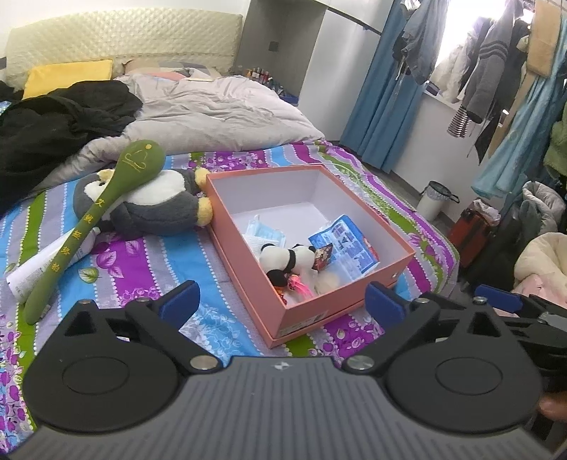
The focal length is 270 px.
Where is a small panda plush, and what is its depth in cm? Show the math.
Position in the image: (278, 262)
Edge pixels: (286, 286), (287, 249)
Span in the image = sqrt((287 - 286)**2 + (286 - 249)**2) = 37 px
True span ~ 6.8 cm
Distance = focal length * true span / span in the image = 270 * 6.8 / 37 = 49.6 cm
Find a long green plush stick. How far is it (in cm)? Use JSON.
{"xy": [140, 162], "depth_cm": 46.0}
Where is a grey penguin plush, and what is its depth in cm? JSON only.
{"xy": [164, 206], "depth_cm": 46.3}
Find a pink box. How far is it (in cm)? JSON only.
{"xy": [294, 200], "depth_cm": 70.5}
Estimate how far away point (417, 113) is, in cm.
206.3
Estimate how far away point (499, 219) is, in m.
1.324
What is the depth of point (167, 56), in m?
1.499
